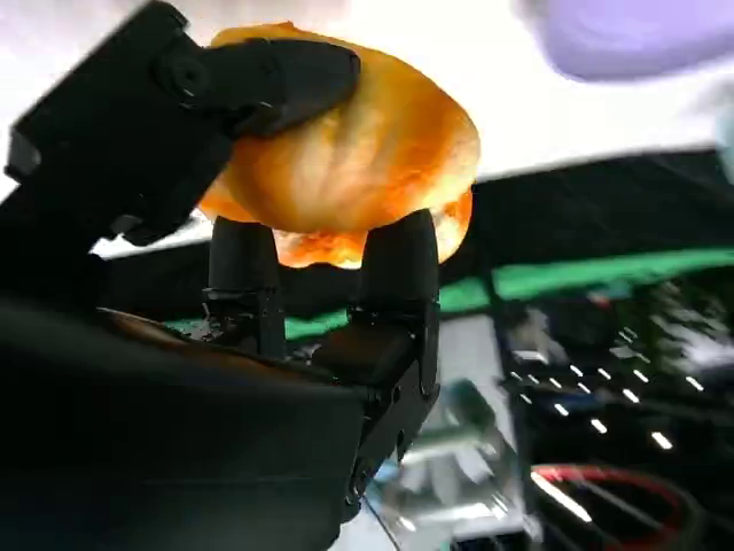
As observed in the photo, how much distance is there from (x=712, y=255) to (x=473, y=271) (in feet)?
1.53

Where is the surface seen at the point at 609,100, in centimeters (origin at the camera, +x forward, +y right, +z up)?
(34.4, 18.7, 13.9)

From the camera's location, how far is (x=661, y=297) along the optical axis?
3744 mm

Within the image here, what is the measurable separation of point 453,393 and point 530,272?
0.57m

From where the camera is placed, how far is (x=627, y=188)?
79.8cm

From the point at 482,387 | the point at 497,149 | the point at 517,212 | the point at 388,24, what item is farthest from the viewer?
the point at 482,387

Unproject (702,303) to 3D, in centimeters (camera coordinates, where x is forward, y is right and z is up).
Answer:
(369.7, 278.3, -19.7)

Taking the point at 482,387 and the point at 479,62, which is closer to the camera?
the point at 479,62

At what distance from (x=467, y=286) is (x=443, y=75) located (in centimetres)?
55.4

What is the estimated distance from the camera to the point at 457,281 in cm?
78.6

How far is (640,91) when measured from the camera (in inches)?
13.28

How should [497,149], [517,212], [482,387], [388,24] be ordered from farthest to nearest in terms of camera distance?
[482,387], [517,212], [497,149], [388,24]

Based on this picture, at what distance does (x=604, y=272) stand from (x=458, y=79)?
0.71 m

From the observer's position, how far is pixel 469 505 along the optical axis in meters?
1.43

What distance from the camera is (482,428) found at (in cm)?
123.3

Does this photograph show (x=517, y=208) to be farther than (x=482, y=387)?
No

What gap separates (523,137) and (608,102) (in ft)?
0.22

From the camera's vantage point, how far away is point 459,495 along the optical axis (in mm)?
1432

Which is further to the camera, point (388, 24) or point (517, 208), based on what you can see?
point (517, 208)

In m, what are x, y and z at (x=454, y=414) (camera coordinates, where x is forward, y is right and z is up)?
(1.241, 0.241, -0.373)

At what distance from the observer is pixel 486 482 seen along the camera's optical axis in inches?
56.39

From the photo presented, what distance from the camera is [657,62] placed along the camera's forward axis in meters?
0.25

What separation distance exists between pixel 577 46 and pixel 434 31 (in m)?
0.08
